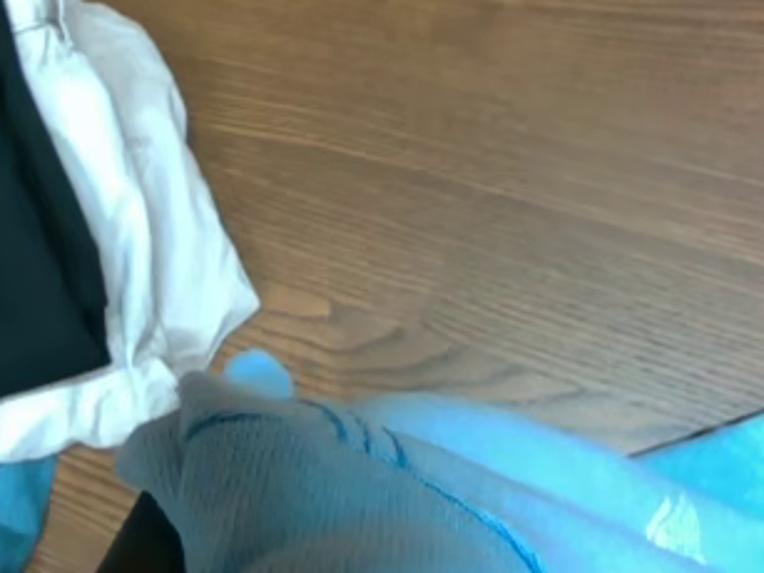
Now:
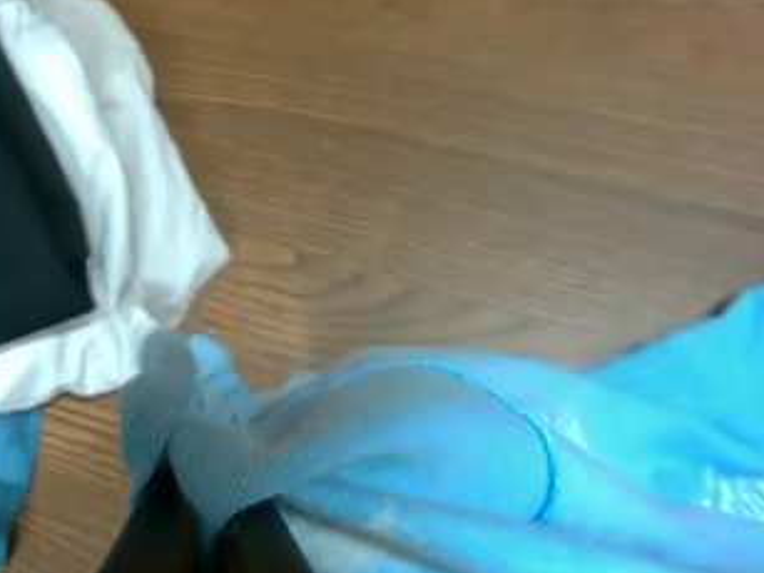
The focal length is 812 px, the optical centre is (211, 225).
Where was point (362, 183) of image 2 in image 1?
[405, 230]
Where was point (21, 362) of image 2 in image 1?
[32, 412]
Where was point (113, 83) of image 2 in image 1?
[143, 116]
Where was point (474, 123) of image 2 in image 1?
[530, 170]
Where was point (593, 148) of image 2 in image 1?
[662, 203]
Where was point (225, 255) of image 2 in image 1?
[254, 303]
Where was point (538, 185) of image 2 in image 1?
[599, 242]
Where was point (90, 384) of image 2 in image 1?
[104, 437]
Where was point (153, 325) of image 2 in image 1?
[172, 379]
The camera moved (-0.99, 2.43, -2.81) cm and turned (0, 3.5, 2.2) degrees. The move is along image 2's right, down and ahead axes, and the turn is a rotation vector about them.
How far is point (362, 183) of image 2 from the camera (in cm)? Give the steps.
Same point in image 1: (405, 230)
Lens distortion: small
With the camera's turn undone = (405, 230) rotated by (0, -3.5, -2.2) degrees = (353, 224)
Parallax in y = 224 - 183 = 41 px
Pixels from centre = 224 - 225 = -1 px
Depth = (focal length × move down - pixels from centre × move ahead) / parallax = (812 × 2.43 - (-1) × (-2.81)) / 41 = (1973.16 - 2.81) / 41 = 1970.35 / 41 = 48.1 cm
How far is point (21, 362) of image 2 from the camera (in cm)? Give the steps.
Same point in image 1: (32, 412)
Lens distortion: small
With the camera's turn undone = (32, 412) rotated by (0, -3.5, -2.2) degrees = (-13, 423)
Parallax in y = 423 - 362 = 61 px
Pixels from centre = 423 - 225 = 198 px
Depth = (focal length × move down - pixels from centre × move ahead) / parallax = (812 × 2.43 - 198 × (-2.81)) / 61 = (1973.16 - (-556.38)) / 61 = 2529.54 / 61 = 41.5 cm
